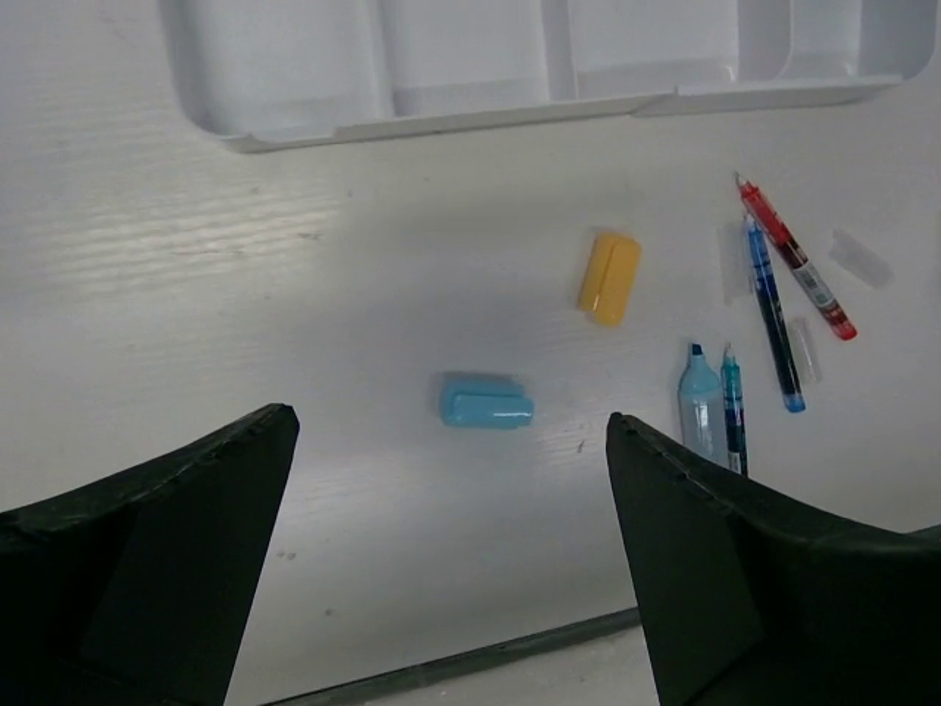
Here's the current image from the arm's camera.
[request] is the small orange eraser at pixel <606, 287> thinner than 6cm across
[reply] yes
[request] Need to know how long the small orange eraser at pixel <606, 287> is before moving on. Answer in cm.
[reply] 4.5
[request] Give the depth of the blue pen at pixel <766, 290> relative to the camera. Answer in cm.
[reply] 31.6
